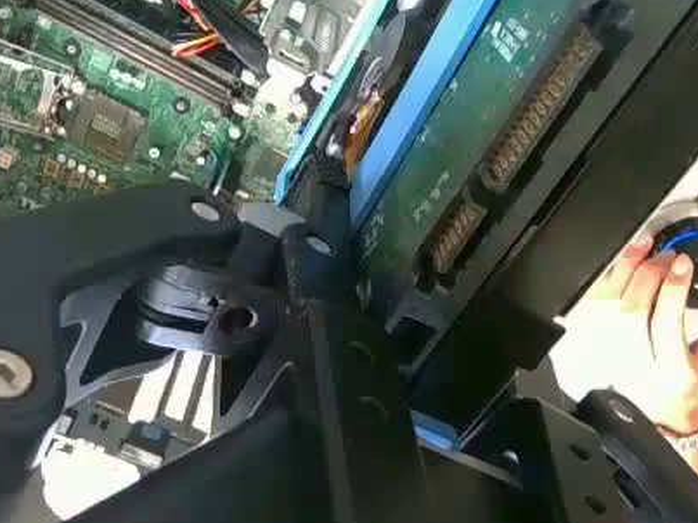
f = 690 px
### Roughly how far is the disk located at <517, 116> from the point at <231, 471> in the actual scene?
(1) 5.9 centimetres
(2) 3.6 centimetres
(1) 5.9 centimetres

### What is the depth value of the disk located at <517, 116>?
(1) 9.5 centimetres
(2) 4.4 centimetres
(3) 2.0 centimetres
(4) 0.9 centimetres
(1) 9.5 centimetres

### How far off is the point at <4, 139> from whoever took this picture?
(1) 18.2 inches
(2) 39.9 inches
(1) 18.2 inches

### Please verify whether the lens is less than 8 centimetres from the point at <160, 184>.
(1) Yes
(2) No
(2) No

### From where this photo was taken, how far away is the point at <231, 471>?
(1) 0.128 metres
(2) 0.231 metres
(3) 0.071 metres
(3) 0.071 metres

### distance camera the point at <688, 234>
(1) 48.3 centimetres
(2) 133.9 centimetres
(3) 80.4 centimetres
(1) 48.3 centimetres

